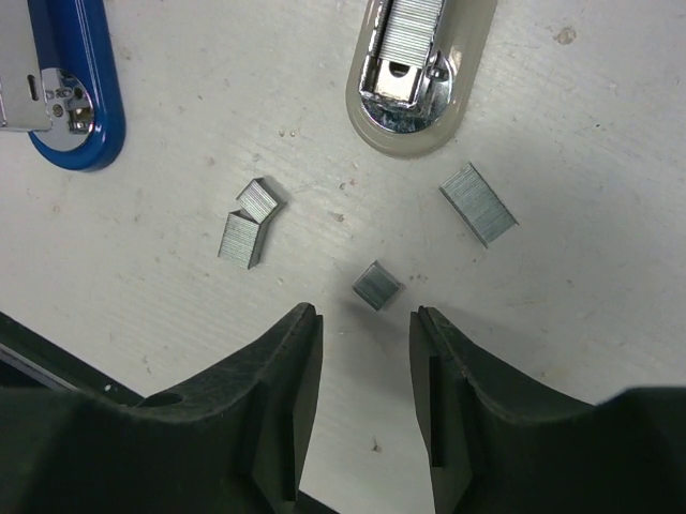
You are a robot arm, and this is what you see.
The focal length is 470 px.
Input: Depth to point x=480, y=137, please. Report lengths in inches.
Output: 5.7 inches
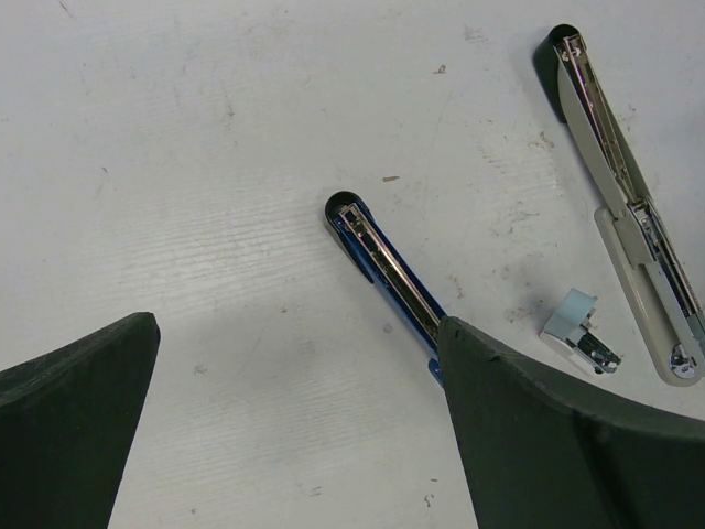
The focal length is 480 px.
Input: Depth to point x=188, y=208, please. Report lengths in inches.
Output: 12.9 inches
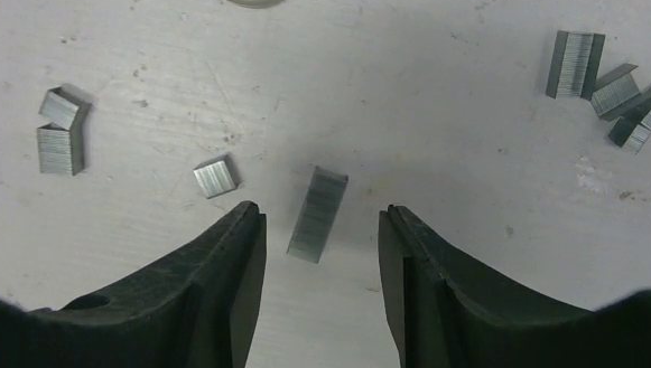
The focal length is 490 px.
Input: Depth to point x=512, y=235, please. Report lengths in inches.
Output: 7.4 inches
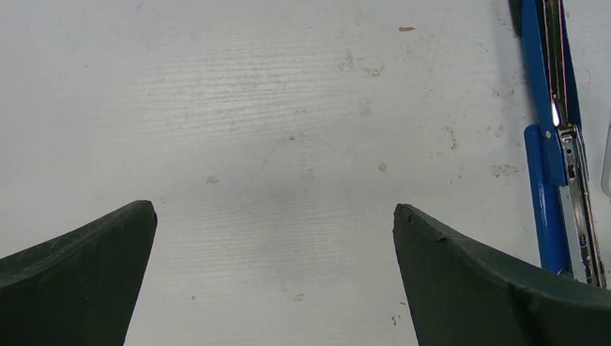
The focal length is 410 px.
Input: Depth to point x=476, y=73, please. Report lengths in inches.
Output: 13.0 inches
